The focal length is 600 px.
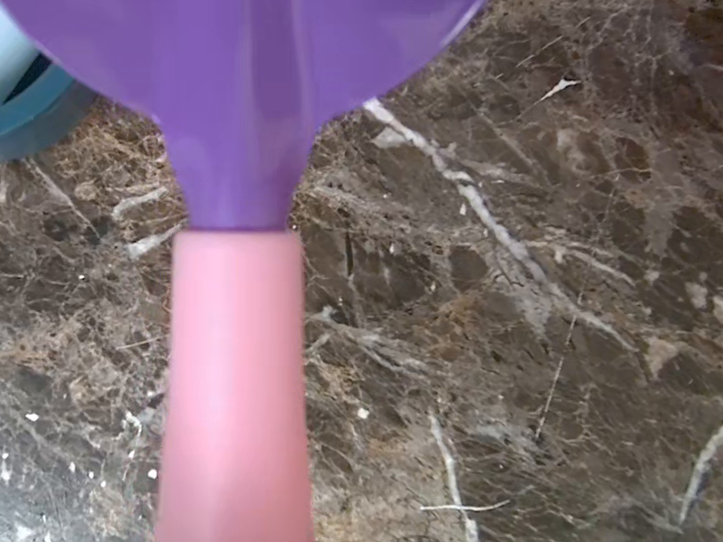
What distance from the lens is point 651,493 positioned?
10.75 inches

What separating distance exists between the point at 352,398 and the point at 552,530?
92mm

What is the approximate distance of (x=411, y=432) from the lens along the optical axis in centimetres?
25.1

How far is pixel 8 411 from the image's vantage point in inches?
8.31

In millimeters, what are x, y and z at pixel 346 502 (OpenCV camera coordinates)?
(-9, 84, 242)

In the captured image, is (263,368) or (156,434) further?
(156,434)

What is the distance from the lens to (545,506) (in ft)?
0.86

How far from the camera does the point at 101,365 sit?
221mm

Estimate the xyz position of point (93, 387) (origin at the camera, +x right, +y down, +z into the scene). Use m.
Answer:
(-0.106, 0.043, 0.220)

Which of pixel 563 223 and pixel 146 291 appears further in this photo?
pixel 563 223

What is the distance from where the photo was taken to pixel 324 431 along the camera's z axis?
242 mm

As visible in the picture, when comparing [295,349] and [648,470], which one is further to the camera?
[648,470]

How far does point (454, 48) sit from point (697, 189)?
117mm

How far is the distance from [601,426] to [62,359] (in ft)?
0.72

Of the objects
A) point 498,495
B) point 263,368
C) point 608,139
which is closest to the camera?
point 263,368

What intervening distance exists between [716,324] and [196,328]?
0.27 meters

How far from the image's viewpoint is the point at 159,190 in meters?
0.23

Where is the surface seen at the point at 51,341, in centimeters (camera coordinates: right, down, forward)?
(-12.3, 2.7, 21.7)

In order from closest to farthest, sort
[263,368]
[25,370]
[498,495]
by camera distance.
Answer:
[263,368] → [25,370] → [498,495]

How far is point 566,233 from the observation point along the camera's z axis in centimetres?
27.3

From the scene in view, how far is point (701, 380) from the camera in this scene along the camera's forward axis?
28.2 centimetres

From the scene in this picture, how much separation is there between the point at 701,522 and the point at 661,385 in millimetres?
51

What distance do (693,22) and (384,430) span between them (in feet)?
0.71
